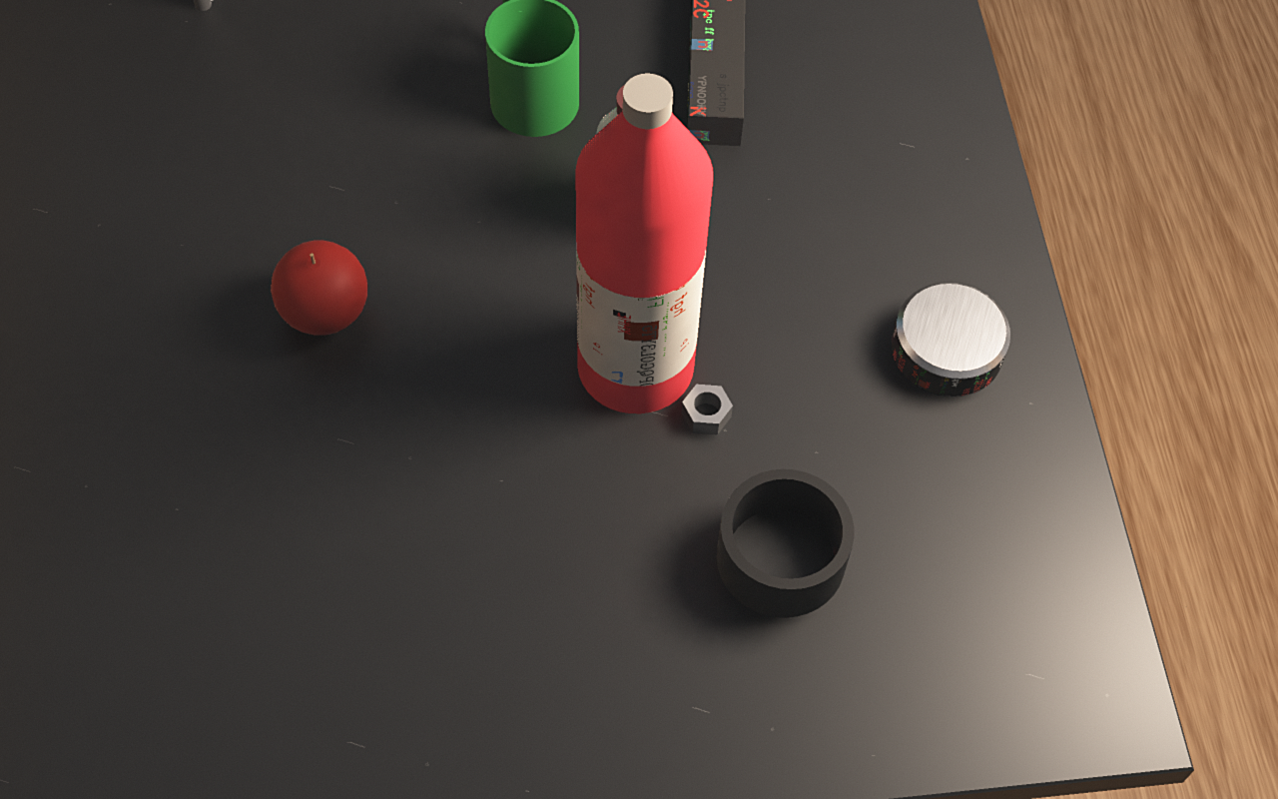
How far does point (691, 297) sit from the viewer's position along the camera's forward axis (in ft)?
3.94

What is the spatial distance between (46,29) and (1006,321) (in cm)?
82.9

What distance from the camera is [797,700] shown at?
1194mm

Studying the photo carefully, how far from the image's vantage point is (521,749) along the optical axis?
1.17 m

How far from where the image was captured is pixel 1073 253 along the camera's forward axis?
234.4cm

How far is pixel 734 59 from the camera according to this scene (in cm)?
143.2

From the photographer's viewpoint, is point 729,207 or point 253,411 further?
point 729,207

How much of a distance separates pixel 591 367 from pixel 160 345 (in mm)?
330

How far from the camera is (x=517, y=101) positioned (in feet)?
4.59

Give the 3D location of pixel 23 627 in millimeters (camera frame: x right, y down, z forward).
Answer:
(-422, 156, 1206)

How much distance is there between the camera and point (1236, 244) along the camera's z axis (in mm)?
2358

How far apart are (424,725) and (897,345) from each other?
0.45 m

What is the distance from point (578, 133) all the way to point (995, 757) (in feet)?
1.97

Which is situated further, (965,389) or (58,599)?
(965,389)

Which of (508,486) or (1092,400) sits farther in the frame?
(1092,400)

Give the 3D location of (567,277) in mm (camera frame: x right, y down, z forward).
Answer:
(-55, -95, 1364)

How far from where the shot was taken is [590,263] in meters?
1.16
